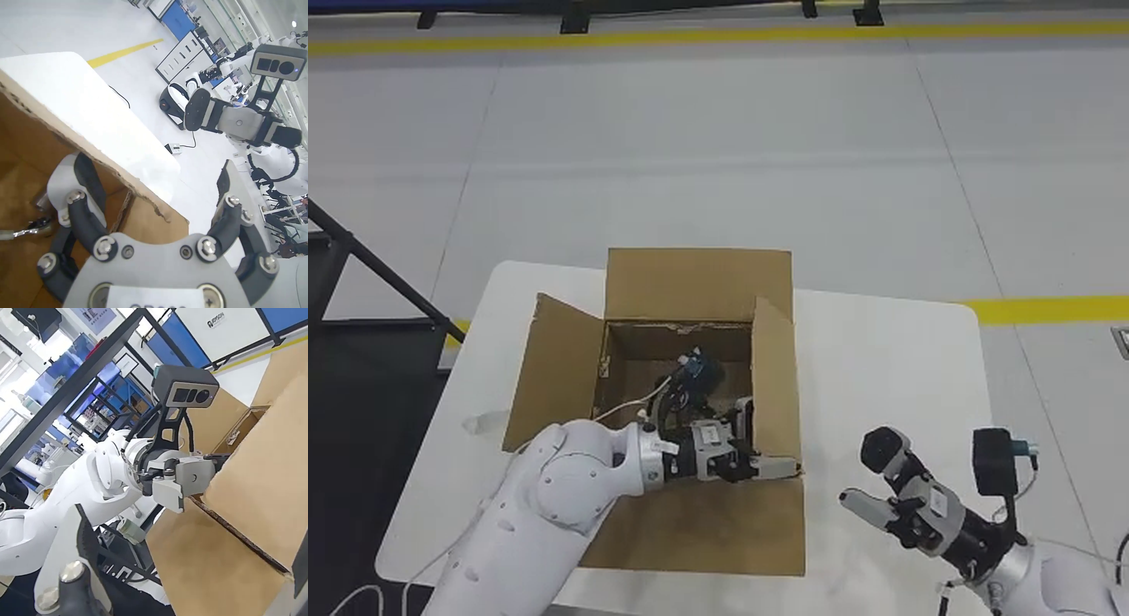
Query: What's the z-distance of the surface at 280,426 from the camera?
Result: Roughly 247 mm.
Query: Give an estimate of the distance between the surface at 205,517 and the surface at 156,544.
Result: roughly 112 mm
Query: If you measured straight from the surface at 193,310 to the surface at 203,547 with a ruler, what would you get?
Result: I'd say 3866 mm.
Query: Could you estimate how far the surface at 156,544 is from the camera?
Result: Looks like 424 mm.
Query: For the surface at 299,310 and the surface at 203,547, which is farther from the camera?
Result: The surface at 299,310 lies farther out.
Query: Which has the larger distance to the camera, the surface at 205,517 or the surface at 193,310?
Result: That's the surface at 193,310.
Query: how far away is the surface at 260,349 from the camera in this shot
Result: It's roughly 3043 mm from the lens.
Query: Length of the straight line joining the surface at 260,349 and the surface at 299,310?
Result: Best guess: 782 mm.
